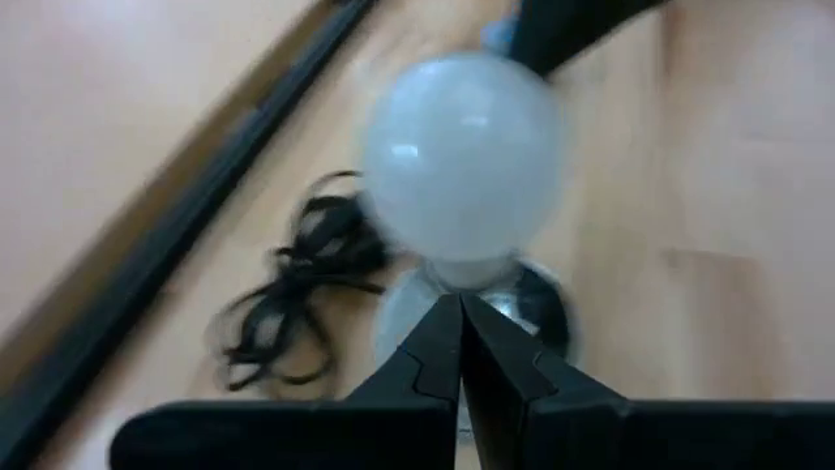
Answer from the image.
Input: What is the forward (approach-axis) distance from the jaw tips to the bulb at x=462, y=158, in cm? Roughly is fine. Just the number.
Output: 2
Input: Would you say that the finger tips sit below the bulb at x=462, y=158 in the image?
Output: yes
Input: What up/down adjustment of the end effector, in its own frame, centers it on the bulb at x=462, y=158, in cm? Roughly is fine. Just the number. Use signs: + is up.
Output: 4
